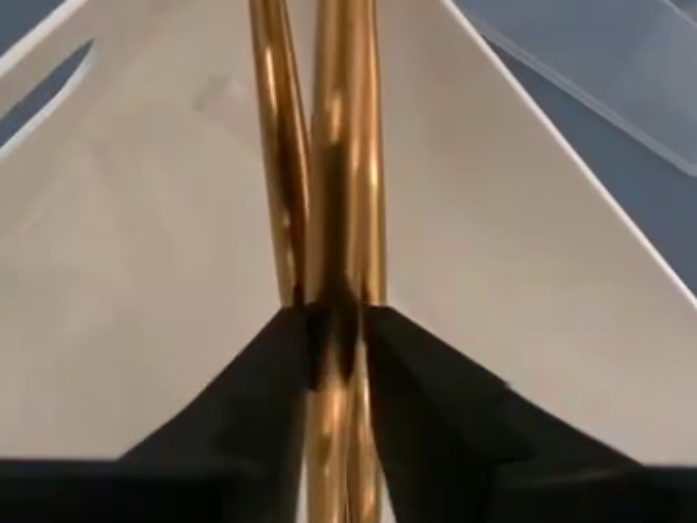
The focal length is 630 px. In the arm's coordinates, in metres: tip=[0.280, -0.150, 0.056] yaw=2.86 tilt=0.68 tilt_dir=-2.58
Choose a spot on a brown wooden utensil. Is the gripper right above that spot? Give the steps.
Brown wooden utensil: pixel (341, 80)
Where the gripper would land: (332, 331)
Offset right in the image ≈ -0.011 m
Offset up in the image ≈ 0.037 m
Image right, in the arm's axes = (cos(yaw), sin(yaw)) = (cos(2.86), sin(2.86)) = (-0.961, 0.278)
Image up, in the arm's axes = (-sin(yaw), cos(yaw)) = (-0.278, -0.961)
Move = offset right × image right + offset up × image up = -0.011 × (-0.961, 0.278) + 0.037 × (-0.278, -0.961) = (0.000, -0.039) m
Target = tip + move = (0.280, -0.150) + (0.000, -0.039) = (0.280, -0.189) m
Distance to move = √(0.000² + (-0.039)²) = 0.039 m
Lined up (within 0.02 m)? 0.039 ≥ 0.02, so no
